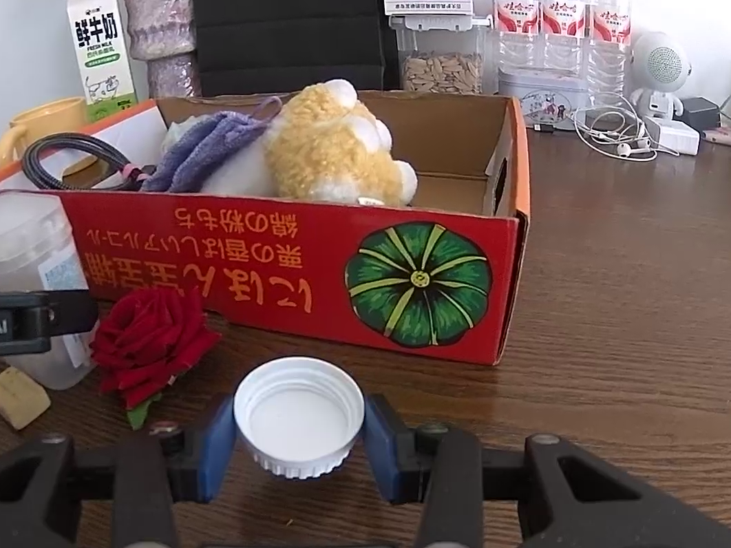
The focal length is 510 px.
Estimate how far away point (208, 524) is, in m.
0.159
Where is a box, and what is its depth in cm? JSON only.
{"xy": [426, 277], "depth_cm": 19.6}
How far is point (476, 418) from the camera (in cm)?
18.7
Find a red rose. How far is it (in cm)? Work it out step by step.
Position in the image: (154, 333)
Opposite edges: (106, 371), (201, 298)
Span in the image = √((201 - 106)² + (371 - 298)²) = 120 px
Real span ≈ 5.2 cm
Depth = focal length × real span / span in the image = 510 × 5.2 / 120 = 22.1 cm
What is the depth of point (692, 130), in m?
0.435
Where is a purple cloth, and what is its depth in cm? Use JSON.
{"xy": [215, 137], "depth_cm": 25.8}
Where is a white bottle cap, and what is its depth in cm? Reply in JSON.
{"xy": [296, 407], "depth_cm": 14.1}
